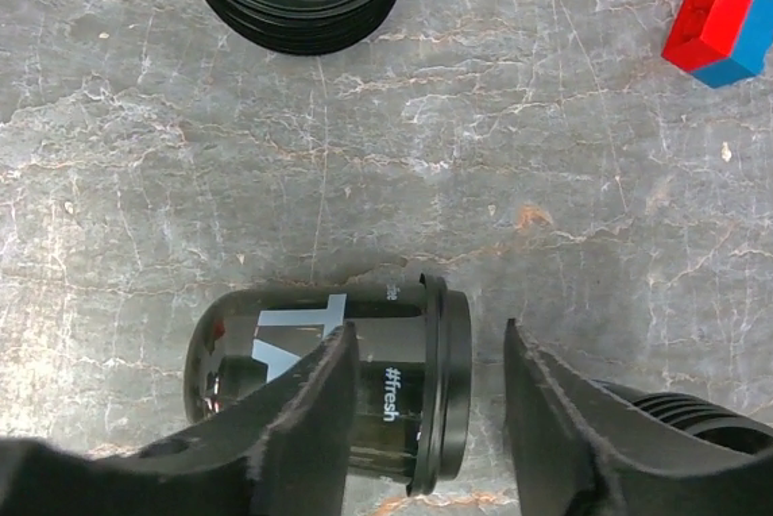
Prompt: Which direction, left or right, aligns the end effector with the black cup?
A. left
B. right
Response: A. left

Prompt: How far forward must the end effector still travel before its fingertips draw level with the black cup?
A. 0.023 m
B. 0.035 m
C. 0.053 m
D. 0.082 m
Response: B. 0.035 m

